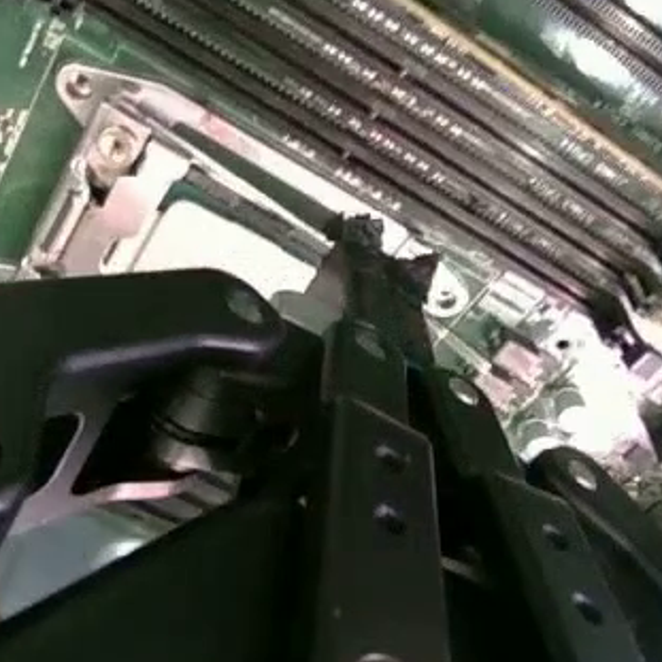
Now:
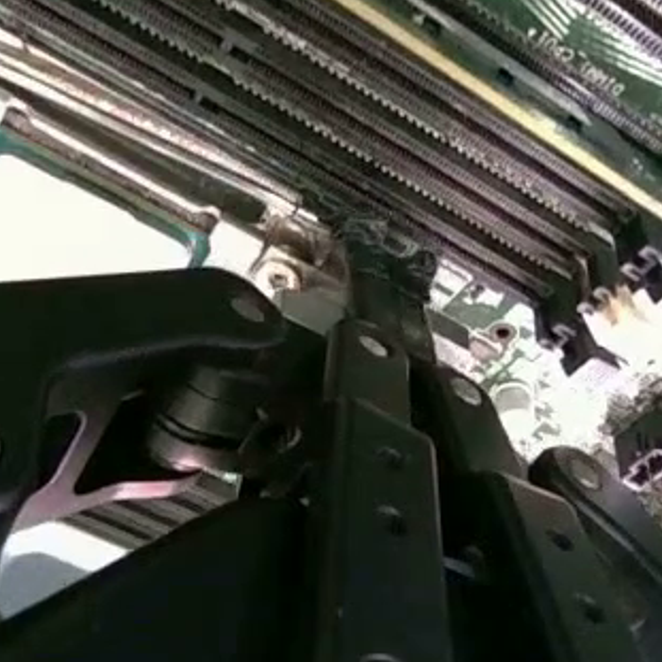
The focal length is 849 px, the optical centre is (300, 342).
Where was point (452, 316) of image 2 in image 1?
[522, 330]
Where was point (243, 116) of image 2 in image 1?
[379, 168]
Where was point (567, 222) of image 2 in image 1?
[620, 248]
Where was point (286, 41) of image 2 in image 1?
[417, 111]
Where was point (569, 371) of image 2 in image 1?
[629, 366]
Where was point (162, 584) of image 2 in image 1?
on the gripper
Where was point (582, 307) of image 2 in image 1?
[635, 313]
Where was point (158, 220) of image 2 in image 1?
[295, 252]
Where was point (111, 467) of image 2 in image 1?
on the gripper
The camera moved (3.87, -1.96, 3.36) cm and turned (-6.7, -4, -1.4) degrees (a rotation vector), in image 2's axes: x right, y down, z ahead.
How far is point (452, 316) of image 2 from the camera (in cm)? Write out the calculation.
Same point in image 1: (522, 330)
Lens distortion: small
Corrected for the turn = (522, 330) rotated by (6.7, 4, 1.4) degrees = (590, 235)
Shift in x = 590 - 452 = 138 px
Pixels from centre = 590 - 300 = 290 px
Depth = (focal length * move right - pixels from centre * move ahead) / shift = (849 * 3.87 - 290 * 3.36) / 138 = (3285.63 - 974.4) / 138 = 2311.23 / 138 = 16.7 cm
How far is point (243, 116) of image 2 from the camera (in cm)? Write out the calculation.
Same point in image 1: (379, 168)
Lens distortion: small
Corrected for the turn = (379, 168) rotated by (6.7, 4, 1.4) degrees = (448, 62)
Shift in x = 448 - 243 = 205 px
Pixels from centre = 448 - 300 = 148 px
Depth = (focal length * move right - pixels from centre * move ahead) / shift = (849 * 3.87 - 148 * 3.36) / 205 = (3285.63 - 497.28) / 205 = 2788.35 / 205 = 13.6 cm
